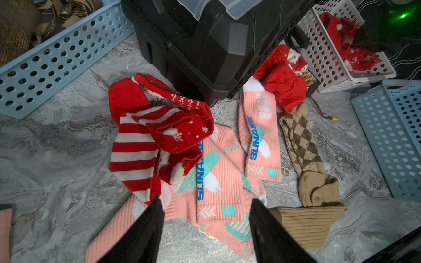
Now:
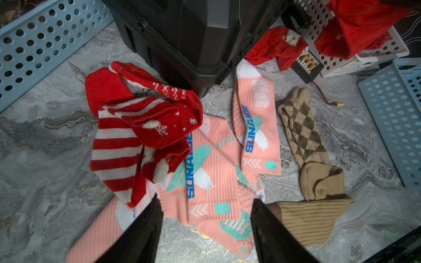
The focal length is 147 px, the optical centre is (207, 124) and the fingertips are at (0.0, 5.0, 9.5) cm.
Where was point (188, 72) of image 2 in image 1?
[205, 87]
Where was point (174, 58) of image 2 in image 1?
[194, 75]
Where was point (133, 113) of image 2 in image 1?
[154, 120]
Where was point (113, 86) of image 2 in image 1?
[134, 95]
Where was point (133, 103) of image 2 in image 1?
[152, 111]
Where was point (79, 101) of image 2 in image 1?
[100, 107]
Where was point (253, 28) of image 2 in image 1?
[262, 51]
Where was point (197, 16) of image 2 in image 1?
[220, 44]
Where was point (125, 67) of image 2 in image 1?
[146, 78]
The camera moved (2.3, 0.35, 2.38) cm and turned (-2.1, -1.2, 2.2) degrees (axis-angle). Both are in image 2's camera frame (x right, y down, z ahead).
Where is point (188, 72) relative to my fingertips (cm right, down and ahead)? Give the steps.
Same point in image 1: (205, 87)
Lens distortion: small
Corrected for the turn = (205, 87) rotated by (2.1, 1.2, -2.2) degrees = (207, 81)
Parallax in x = 207 - 188 = 19 px
Pixels from centre = 207 - 207 = 0 px
Depth = (focal length * move right - pixels from centre * move ahead) / parallax = (147 * 2.3 - 0 * 2.38) / 19 = (338.1 - 0) / 19 = 338.1 / 19 = 17.8 cm
Right of the camera ~ -2.2 cm
Down from the camera ~ -5.8 cm
Offset = (right, down, depth) - fingertips = (-2.2, -5.8, 17.8) - (0.0, 5.0, 9.5) = (-2.2, -10.8, 8.3) cm
Would closing now pinch that exact spot? no
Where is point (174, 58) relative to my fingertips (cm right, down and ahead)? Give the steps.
Same point in image 1: (194, 75)
Lens distortion: small
Corrected for the turn = (194, 75) rotated by (2.1, 1.2, -2.2) degrees = (195, 70)
Parallax in x = 195 - 174 = 21 px
Pixels from centre = 195 - 207 = -12 px
Depth = (focal length * move right - pixels from centre * move ahead) / parallax = (147 * 2.3 - (-12) * 2.38) / 21 = (338.1 - (-28.56)) / 21 = 366.66 / 21 = 17.5 cm
Right of the camera ~ -3.9 cm
Down from the camera ~ -7.3 cm
Offset = (right, down, depth) - fingertips = (-3.9, -7.3, 17.5) - (0.0, 5.0, 9.5) = (-3.9, -12.3, 8.0) cm
Would closing now pinch that exact spot? no
